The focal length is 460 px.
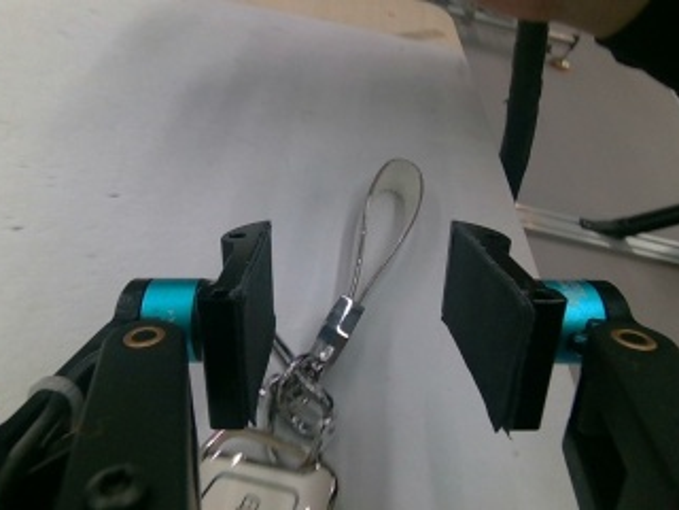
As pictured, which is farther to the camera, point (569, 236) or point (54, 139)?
point (569, 236)

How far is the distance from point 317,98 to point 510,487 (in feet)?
0.61

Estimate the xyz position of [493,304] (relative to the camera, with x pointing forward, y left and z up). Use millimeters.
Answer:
(89, -29, -10)

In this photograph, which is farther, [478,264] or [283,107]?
[283,107]

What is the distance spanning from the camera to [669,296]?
1.16 metres

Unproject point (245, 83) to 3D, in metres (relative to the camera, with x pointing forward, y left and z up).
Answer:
(0.229, 0.048, 0.086)

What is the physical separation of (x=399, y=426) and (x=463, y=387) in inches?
1.07

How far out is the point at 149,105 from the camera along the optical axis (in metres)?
0.20

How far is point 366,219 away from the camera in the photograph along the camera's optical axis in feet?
0.61

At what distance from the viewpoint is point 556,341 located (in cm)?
7.8

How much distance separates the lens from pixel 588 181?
1338 millimetres

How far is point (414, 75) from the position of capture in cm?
27.1

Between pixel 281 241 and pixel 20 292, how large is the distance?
0.09 meters

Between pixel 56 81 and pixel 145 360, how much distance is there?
0.19 metres

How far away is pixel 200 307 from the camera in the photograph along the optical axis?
0.08 m

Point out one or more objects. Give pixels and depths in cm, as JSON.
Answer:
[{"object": "car key", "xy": [268, 483], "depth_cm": 10.7}]

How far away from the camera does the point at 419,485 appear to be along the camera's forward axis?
0.13 meters

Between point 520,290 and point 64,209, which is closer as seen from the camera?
point 520,290
